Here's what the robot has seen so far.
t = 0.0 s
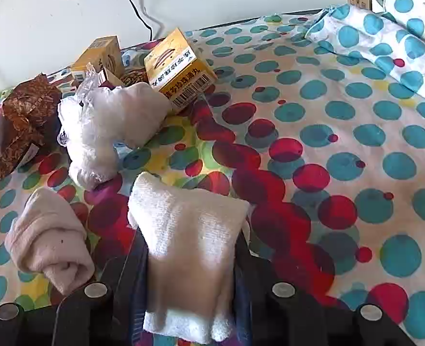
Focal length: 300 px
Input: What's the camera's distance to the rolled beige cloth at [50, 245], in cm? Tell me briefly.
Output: Roughly 14.9 cm from the viewpoint.
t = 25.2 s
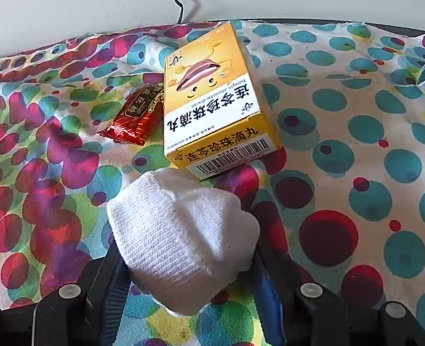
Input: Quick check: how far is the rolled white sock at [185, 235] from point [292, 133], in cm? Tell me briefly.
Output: That's roughly 10.6 cm.
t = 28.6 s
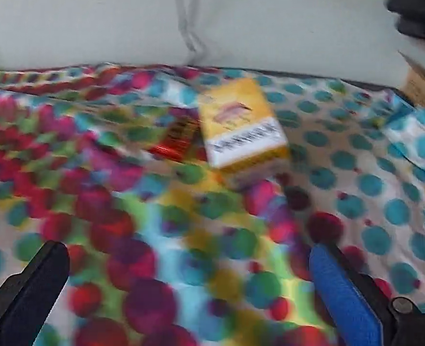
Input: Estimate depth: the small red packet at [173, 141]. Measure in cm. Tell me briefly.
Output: Looks like 22.6 cm.
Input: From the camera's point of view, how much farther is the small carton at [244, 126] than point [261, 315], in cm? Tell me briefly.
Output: Something like 5.7 cm.
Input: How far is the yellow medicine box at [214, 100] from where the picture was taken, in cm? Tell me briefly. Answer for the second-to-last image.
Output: Looks like 13.9 cm.
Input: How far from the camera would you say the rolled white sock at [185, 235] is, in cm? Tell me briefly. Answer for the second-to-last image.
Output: The rolled white sock at [185, 235] sits about 9.2 cm away.
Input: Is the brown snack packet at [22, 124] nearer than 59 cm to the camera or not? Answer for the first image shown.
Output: Yes
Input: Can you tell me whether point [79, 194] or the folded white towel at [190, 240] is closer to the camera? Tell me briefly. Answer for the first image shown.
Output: That would be the folded white towel at [190, 240].
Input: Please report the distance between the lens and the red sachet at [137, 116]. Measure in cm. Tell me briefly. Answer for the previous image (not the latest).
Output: Depth: 17.4 cm.
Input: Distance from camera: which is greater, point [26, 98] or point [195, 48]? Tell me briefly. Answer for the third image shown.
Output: I'd go with point [195, 48].
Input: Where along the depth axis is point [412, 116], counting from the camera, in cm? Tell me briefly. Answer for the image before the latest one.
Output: Depth: 16.4 cm.
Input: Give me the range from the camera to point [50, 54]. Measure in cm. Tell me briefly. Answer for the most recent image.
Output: That's 35.7 cm.
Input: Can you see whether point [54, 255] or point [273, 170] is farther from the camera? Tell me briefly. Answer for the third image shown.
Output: Point [273, 170] is further away.
